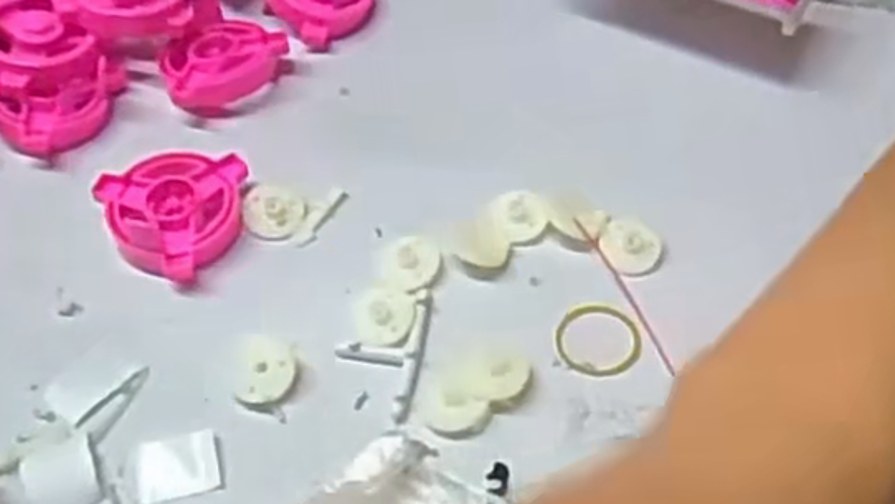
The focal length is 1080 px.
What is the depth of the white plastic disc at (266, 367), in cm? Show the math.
Edge pixels: (262, 335), (262, 409)
True size ≈ 2.5 cm
Size in the image = 409 - 335 = 74 px
Distance = focal length × true size / size in the image = 1080 × 2.5 / 74 = 36.5 cm
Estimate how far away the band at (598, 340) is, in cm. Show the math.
Edge pixels: (553, 340), (642, 340)
True size ≈ 3.1 cm
Size in the image = 642 - 553 = 89 px
Distance = focal length × true size / size in the image = 1080 × 3.1 / 89 = 37.6 cm
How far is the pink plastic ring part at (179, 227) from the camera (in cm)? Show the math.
Edge pixels: (91, 192), (244, 192)
True size ≈ 5.7 cm
Size in the image = 244 - 91 = 153 px
Distance = focal length × true size / size in the image = 1080 × 5.7 / 153 = 40.2 cm
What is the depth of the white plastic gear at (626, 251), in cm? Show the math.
Edge pixels: (597, 247), (664, 247)
True size ≈ 2.5 cm
Size in the image = 664 - 597 = 67 px
Distance = focal length × true size / size in the image = 1080 × 2.5 / 67 = 40.3 cm
